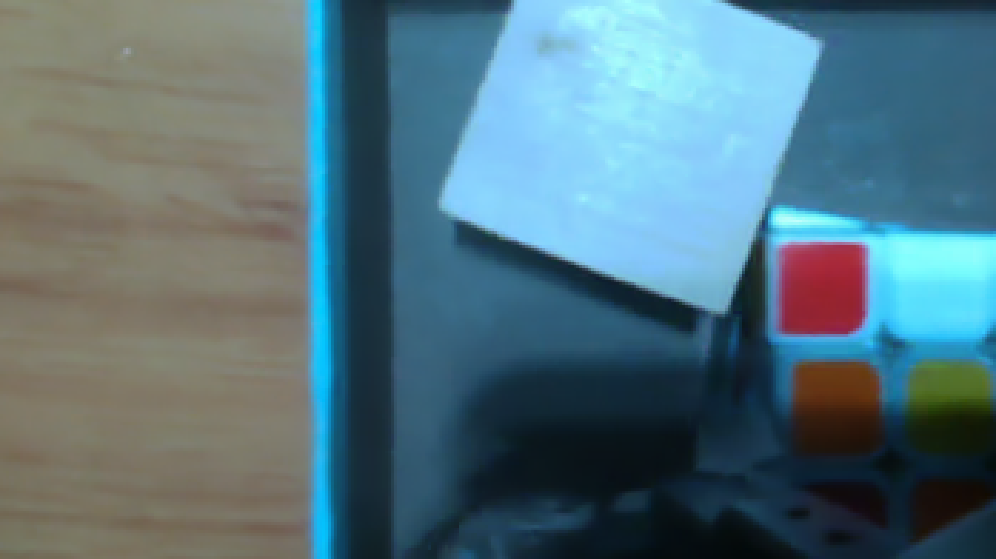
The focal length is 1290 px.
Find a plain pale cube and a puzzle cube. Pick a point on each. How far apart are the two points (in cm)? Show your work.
Plain pale cube: pixel (629, 118), depth ~ 20.4 cm
Puzzle cube: pixel (934, 349), depth ~ 19.2 cm
Difference in the image plane ~ 5.8 cm
Depth difference = 20.4 - 19.2 = 1.2 cm
Distance = sqrt(difference in the image plane**2 + depth difference**2) = sqrt(5.8**2 + 1.2**2) = 5.9 cm
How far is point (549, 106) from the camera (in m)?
0.203
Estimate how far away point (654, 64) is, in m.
0.204
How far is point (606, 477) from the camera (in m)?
0.258
